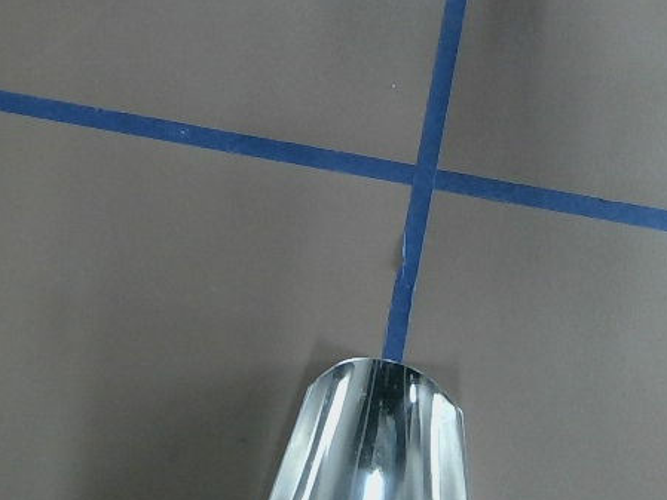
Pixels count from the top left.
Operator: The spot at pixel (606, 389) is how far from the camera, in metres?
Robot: 0.327 metres
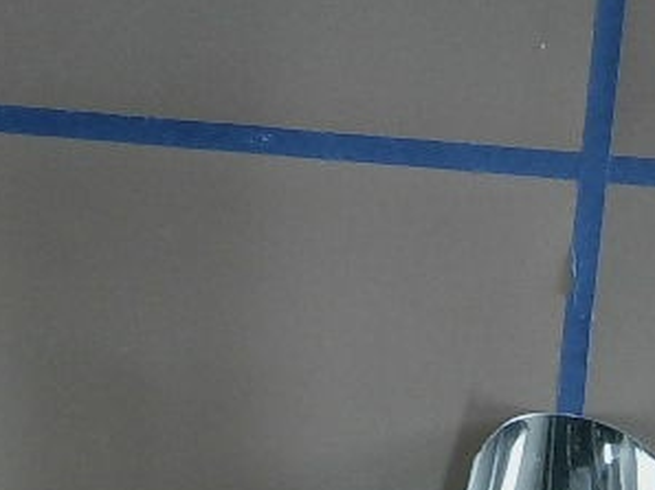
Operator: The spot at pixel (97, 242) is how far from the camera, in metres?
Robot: 0.369 metres
